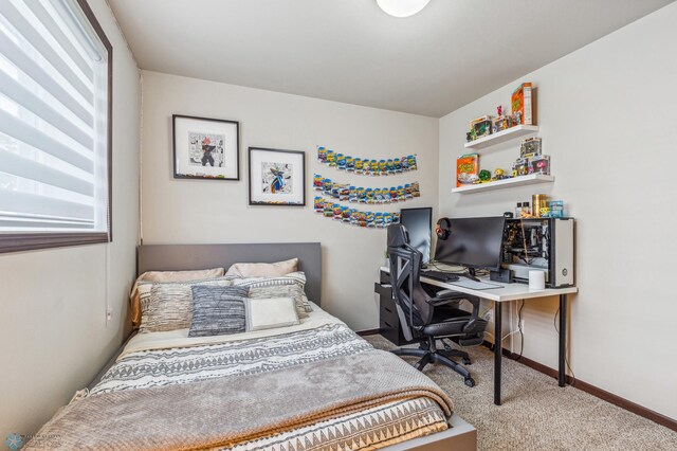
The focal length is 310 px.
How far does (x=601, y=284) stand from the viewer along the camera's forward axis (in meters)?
2.23

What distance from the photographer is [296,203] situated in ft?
10.3

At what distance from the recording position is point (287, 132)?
312 cm

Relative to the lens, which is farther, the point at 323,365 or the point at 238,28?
the point at 238,28

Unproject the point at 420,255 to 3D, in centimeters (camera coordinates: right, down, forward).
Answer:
(60, 22, 229)

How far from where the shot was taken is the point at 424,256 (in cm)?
324

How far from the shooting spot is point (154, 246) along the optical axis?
2617mm

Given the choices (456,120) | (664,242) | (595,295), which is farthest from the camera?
(456,120)

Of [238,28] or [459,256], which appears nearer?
[238,28]

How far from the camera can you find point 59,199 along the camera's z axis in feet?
4.57

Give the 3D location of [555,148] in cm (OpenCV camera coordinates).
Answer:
(175, -62, 252)

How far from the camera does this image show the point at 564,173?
8.09 feet

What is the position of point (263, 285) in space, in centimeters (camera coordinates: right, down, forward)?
(-58, 47, 244)

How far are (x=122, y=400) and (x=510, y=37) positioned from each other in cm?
300

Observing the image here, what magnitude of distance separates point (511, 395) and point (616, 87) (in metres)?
2.26

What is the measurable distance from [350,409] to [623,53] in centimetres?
278

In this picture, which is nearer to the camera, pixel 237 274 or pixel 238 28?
pixel 238 28

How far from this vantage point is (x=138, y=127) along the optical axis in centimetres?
257

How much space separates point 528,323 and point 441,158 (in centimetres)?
201

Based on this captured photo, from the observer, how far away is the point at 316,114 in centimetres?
325

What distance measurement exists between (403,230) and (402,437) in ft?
4.87

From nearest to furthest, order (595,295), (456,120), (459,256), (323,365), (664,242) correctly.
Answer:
(323,365), (664,242), (595,295), (459,256), (456,120)

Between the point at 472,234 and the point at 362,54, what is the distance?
70.4 inches
